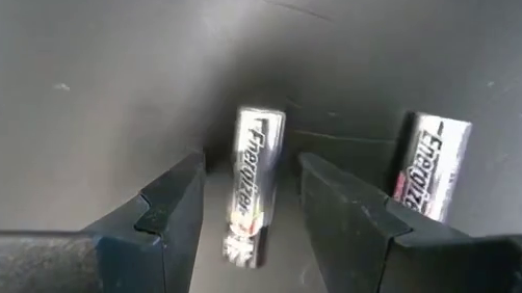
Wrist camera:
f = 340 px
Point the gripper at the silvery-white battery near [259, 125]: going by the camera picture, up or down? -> up
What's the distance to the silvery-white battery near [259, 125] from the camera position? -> approx. 3.8 inches
